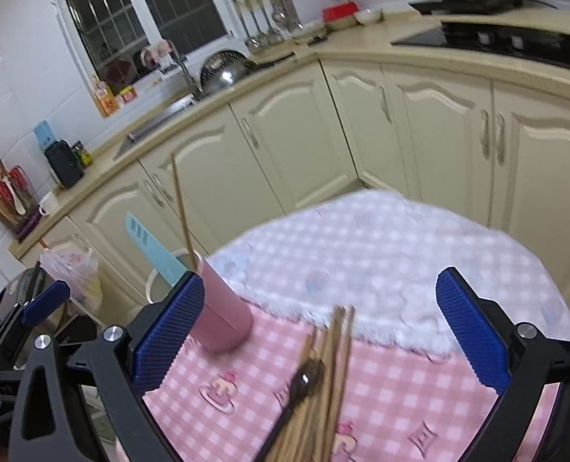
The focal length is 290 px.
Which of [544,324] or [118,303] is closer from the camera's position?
[544,324]

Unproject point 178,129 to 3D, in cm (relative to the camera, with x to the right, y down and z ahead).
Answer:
(-42.7, -38.1, 103.2)

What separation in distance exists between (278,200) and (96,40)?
4.741 ft

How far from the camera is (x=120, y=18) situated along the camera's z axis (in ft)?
3.702

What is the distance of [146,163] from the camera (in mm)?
1049

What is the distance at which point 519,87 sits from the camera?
39.3 centimetres

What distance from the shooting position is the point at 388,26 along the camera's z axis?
1028 millimetres

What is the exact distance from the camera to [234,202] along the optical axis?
4.237 ft

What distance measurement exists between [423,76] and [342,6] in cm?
104.8

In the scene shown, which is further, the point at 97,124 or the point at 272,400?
the point at 97,124

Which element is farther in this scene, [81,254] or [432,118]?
[81,254]

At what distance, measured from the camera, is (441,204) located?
93.3 centimetres

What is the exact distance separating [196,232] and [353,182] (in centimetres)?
84.7

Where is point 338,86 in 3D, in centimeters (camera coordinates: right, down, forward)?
(21.4, -60.1, 108.5)

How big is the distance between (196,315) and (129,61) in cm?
177.9

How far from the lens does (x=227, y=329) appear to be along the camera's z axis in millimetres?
319

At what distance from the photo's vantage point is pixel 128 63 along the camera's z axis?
130.3cm

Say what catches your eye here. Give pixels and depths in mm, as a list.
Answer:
- chopsticks (319,408): 243 mm
- cup (225,314): 312 mm
